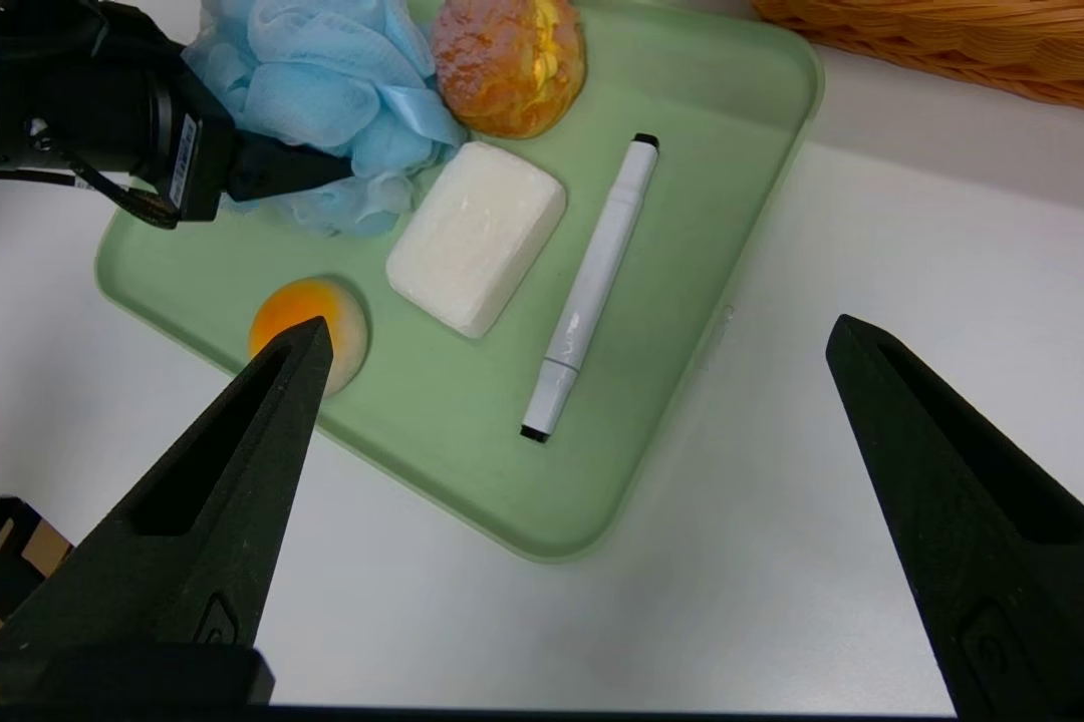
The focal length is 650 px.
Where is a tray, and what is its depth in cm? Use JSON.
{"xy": [705, 78], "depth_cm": 31.7}
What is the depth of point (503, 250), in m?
0.305
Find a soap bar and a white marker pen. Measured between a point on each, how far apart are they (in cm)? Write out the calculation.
Soap bar: pixel (482, 224), depth ~ 31.1 cm
White marker pen: pixel (562, 362), depth ~ 29.5 cm
Gap across the image ~ 7.6 cm
Depth gap = 31.1 - 29.5 = 1.6 cm
Total distance = sqrt(gap across the image**2 + depth gap**2) = sqrt(7.6**2 + 1.6**2) = 7.8 cm
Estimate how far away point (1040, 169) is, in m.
0.262
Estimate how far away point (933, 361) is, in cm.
26.0
